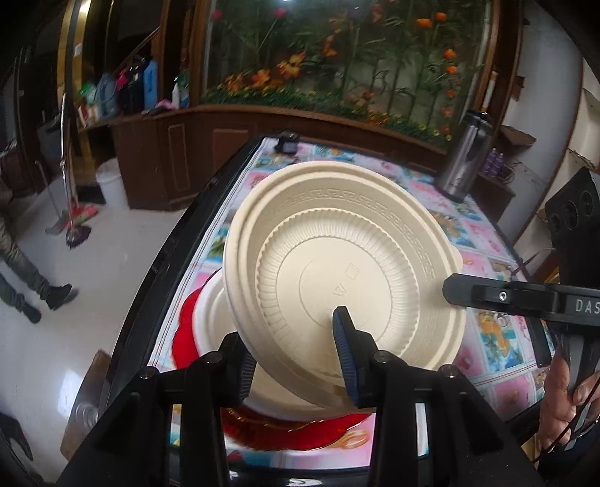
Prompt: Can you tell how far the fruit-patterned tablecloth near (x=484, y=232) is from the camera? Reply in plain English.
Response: The image puts the fruit-patterned tablecloth near (x=484, y=232) at a depth of 51.2cm.

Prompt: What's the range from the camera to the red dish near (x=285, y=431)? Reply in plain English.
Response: Relative to the camera, the red dish near (x=285, y=431) sits at a depth of 14.7cm.

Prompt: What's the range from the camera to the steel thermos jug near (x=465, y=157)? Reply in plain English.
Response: The camera sees the steel thermos jug near (x=465, y=157) at a depth of 50.9cm.

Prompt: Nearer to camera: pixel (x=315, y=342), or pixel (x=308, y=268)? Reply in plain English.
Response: Checking pixel (x=315, y=342) against pixel (x=308, y=268), the one with less depth is pixel (x=315, y=342).

